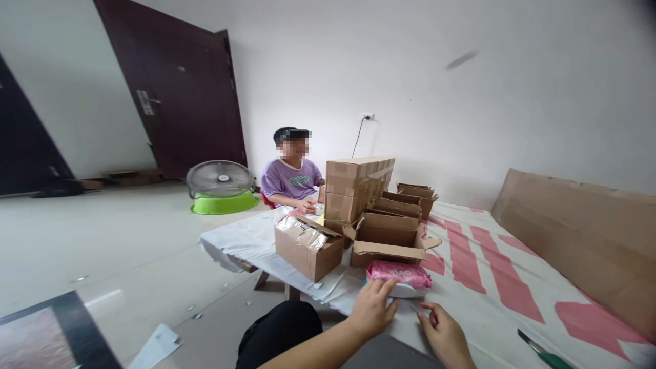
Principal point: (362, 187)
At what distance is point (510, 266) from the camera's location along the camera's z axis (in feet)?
2.004

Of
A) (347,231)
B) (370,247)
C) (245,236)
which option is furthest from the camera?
(245,236)

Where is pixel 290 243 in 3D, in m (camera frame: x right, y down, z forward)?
(-0.218, 0.228, 0.488)

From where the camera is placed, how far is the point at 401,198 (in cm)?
89.5

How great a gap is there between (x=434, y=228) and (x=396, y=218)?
1.440ft

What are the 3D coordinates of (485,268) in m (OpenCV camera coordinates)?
(0.451, 0.391, 0.585)

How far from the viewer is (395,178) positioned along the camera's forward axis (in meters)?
1.282

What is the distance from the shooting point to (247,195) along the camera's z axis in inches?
76.04

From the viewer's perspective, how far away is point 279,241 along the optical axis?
54.1 cm

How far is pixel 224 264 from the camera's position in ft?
2.347

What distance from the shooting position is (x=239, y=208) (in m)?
1.931

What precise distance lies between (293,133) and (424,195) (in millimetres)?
991

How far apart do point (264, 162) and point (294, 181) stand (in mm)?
1300

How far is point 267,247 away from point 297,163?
757 mm

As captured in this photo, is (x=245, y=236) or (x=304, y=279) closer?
(x=304, y=279)

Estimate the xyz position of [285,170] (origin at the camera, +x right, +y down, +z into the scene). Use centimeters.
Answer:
(-52.7, -15.0, 110.4)

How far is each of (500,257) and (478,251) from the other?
8.2 cm

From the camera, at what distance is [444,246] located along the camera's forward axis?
27.40 inches

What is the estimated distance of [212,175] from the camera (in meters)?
1.674

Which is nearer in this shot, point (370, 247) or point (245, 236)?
point (370, 247)

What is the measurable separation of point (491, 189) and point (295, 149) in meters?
1.619

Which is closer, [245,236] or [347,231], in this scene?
[347,231]

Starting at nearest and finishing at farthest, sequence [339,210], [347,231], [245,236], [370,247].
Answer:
[370,247] < [347,231] < [339,210] < [245,236]
